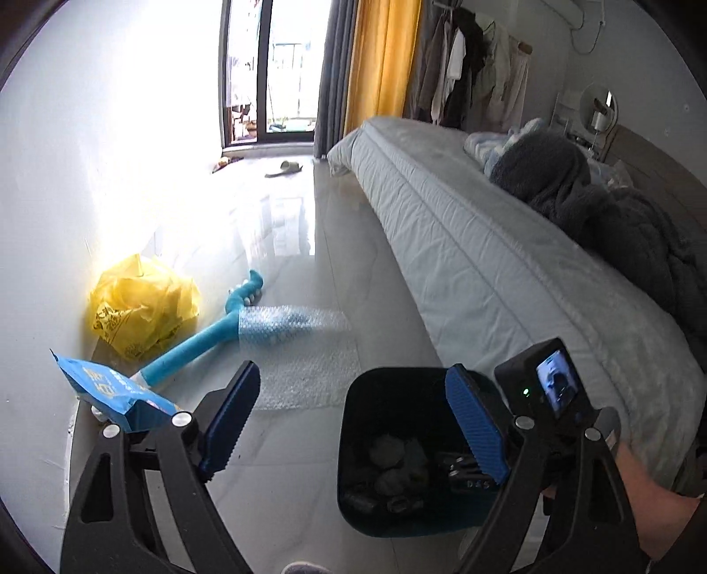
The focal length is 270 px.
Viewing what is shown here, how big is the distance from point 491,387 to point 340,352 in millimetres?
418

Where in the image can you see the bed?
(508,274)

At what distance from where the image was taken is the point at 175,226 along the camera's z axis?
3.465 feet

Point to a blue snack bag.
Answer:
(111, 393)

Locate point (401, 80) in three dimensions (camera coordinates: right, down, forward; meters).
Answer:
(0.348, -1.472, 1.434)

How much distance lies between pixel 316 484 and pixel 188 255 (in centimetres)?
89.9

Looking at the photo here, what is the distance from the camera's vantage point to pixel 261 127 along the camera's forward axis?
1798 mm

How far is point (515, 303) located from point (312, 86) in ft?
7.113

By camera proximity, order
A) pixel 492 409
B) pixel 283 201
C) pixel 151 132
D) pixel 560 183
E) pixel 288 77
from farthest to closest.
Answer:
1. pixel 288 77
2. pixel 283 201
3. pixel 151 132
4. pixel 560 183
5. pixel 492 409

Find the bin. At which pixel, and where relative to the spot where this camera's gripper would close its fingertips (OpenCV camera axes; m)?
(354, 486), offset (0.006, 0.342, 0.301)

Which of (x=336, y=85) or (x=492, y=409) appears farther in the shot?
(x=336, y=85)

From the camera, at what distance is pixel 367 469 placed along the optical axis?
46.1cm

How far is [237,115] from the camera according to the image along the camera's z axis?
1.743 m

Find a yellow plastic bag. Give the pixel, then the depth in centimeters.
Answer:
(142, 309), 53.1 centimeters

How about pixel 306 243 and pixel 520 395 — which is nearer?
pixel 520 395

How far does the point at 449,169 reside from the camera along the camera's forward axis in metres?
0.525

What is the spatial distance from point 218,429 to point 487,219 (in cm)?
43.5

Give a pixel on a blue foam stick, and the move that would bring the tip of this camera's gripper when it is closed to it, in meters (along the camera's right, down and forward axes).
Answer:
[199,345], offset (-0.377, 0.096, 0.462)

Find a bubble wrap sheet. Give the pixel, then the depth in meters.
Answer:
(305, 353), 0.668 meters

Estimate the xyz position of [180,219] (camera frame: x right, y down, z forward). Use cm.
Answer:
(-83.6, -36.0, 110.9)

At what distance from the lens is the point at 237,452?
1.543 feet

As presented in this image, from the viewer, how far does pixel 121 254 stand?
642 mm

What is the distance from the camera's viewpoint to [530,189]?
1.270 feet
